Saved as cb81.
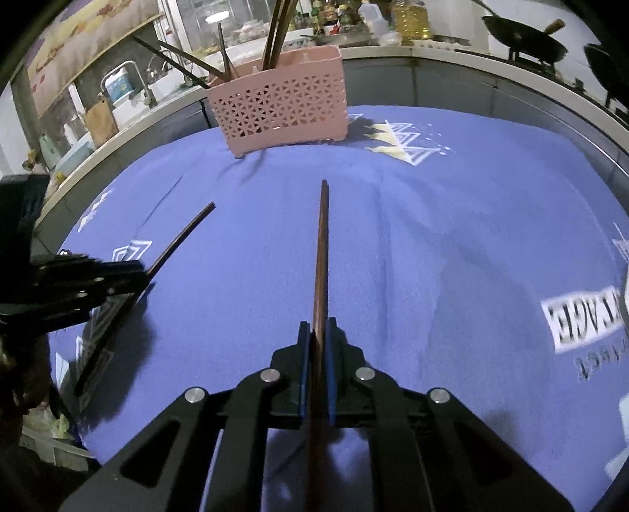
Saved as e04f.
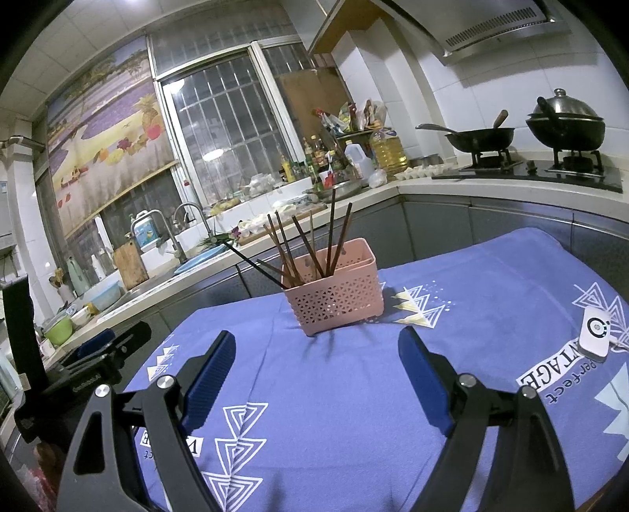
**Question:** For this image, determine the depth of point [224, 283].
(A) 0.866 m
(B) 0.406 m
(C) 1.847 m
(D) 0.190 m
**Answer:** A

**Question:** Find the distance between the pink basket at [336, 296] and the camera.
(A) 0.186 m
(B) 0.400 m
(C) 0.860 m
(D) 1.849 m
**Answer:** B

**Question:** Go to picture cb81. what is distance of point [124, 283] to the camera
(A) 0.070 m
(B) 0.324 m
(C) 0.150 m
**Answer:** C

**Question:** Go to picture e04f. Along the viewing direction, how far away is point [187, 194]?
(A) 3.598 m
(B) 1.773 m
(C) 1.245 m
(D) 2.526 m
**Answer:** C

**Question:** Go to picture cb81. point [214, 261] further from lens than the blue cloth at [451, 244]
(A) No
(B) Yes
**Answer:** B

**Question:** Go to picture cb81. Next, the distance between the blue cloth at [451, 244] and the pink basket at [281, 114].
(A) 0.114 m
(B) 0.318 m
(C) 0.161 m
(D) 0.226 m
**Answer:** D

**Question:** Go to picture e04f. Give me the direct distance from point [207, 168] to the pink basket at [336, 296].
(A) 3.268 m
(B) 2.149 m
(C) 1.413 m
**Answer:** C

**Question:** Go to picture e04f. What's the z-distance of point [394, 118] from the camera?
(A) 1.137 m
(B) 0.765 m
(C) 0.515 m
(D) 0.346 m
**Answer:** A

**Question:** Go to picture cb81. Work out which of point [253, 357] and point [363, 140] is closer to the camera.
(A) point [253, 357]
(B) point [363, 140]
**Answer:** A

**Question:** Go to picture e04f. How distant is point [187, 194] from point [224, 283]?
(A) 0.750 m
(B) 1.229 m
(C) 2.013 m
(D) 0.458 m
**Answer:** A

